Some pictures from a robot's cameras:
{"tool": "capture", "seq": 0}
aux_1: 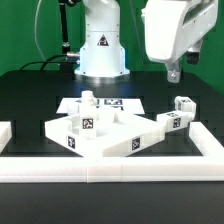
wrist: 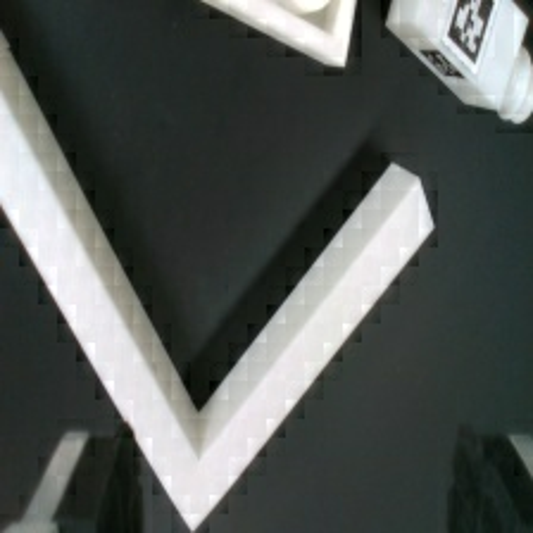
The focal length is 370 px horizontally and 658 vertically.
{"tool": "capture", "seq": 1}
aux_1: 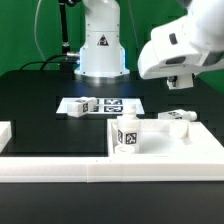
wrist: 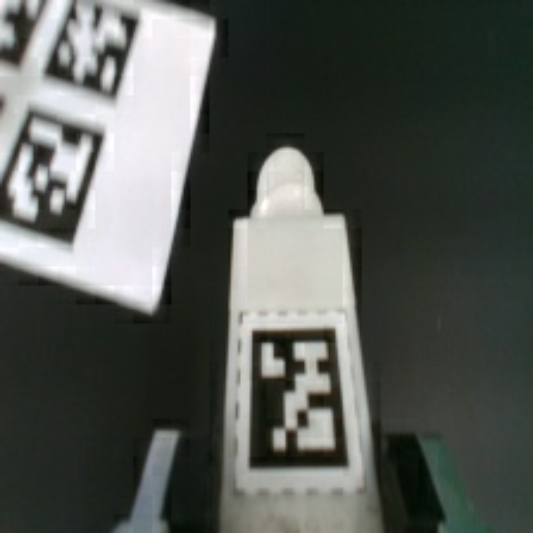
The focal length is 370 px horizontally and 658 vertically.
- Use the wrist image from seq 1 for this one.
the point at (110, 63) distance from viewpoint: 0.25 m.
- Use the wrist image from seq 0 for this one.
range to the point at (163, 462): 0.21 m.
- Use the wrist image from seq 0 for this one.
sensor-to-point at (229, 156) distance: 0.22 m.
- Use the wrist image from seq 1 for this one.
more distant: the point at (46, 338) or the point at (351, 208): The point at (351, 208).
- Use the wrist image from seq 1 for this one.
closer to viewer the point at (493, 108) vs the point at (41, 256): The point at (41, 256).
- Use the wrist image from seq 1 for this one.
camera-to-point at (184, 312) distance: 0.20 m.
